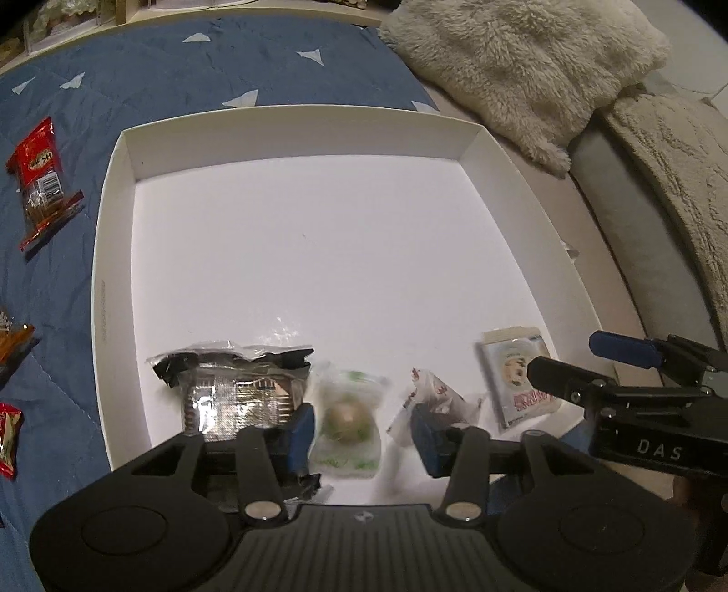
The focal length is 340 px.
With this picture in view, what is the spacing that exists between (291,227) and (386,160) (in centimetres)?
12.2

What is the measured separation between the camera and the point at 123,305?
16.1 cm

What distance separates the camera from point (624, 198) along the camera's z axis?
14.60 inches

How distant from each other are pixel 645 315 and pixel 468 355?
37.4 centimetres

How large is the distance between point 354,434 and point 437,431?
0.226 ft

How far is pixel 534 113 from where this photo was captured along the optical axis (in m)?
0.350

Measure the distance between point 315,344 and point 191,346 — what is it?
0.074 meters

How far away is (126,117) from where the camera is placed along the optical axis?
0.674ft

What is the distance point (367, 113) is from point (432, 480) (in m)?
0.275

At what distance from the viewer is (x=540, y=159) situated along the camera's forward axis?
0.398m

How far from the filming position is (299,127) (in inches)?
8.94

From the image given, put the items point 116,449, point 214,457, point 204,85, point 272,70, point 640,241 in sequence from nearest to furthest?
point 214,457 < point 116,449 < point 204,85 < point 272,70 < point 640,241

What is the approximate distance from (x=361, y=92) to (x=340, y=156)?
119mm

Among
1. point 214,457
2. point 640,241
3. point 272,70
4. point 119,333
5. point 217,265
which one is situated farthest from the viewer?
point 640,241

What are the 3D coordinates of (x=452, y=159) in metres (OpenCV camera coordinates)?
(0.092, -0.179, 0.312)

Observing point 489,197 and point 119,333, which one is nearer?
point 119,333

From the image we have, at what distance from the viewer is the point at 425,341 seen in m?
0.226

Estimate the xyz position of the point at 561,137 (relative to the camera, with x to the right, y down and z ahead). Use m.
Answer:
(0.290, -0.285, 0.374)

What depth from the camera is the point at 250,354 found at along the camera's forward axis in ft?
0.538

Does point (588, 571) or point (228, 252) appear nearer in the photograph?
point (588, 571)

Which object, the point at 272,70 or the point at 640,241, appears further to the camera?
the point at 640,241

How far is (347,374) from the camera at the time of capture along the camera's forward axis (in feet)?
0.635

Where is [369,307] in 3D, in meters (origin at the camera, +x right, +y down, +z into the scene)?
(0.004, -0.016, 0.222)
